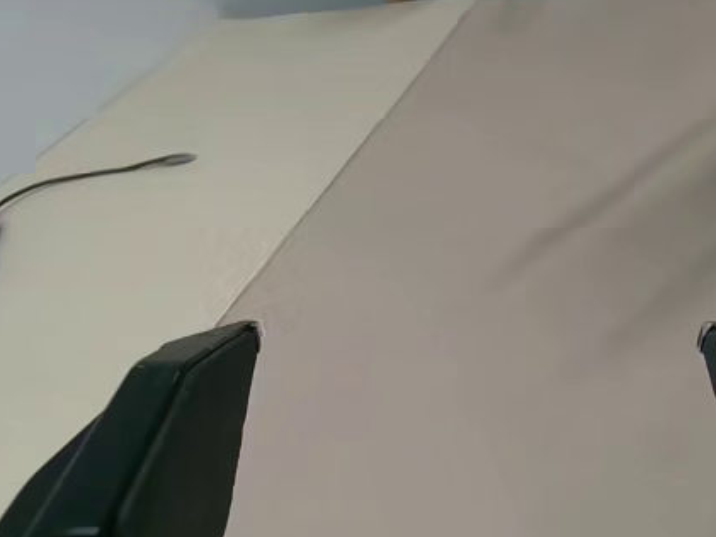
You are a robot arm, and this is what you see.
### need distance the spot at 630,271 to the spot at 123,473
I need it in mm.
325 mm

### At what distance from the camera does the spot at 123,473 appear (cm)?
6 cm

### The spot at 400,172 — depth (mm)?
506 mm

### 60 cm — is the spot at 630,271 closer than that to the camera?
Yes

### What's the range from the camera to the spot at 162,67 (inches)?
34 in

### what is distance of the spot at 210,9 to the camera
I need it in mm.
932 mm

